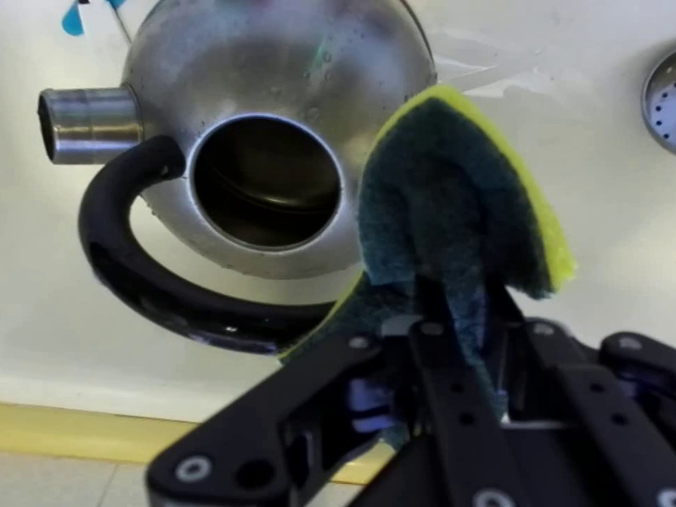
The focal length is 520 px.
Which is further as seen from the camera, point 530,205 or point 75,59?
point 75,59

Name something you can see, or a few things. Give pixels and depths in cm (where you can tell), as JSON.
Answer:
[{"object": "kettle", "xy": [280, 57]}, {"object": "yellow sponge", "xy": [449, 170], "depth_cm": 14.6}]

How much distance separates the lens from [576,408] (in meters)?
0.091

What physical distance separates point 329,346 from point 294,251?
16.2 centimetres

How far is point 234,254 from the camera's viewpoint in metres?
0.278

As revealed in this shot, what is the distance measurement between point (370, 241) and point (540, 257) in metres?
0.050

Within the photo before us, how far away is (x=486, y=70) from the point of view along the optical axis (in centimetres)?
33.7

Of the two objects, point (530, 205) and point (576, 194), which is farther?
point (576, 194)

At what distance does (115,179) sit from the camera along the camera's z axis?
203 mm

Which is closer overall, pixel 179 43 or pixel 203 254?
pixel 179 43

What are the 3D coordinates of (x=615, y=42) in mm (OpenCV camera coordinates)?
(176, -133, 320)

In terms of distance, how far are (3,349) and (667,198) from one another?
1.524 ft

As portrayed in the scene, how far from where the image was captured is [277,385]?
4.14 inches

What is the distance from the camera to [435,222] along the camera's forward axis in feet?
0.488

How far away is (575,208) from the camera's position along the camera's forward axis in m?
0.390

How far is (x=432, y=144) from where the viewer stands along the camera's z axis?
0.470ft

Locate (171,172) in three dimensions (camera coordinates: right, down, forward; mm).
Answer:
(-76, -37, 240)

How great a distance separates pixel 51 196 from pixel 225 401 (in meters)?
0.207
